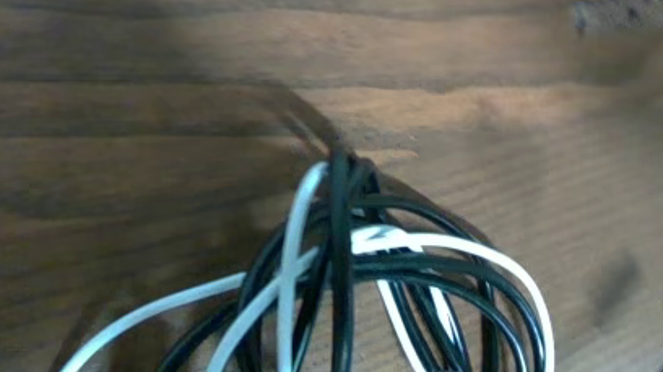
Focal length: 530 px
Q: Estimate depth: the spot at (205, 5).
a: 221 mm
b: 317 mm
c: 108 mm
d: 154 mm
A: d
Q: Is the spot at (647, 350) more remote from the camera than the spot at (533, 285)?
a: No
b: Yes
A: b
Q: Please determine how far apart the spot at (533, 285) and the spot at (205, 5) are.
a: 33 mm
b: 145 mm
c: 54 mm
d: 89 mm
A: b
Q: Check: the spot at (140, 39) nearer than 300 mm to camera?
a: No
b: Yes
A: b
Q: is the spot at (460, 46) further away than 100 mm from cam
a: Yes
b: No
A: a
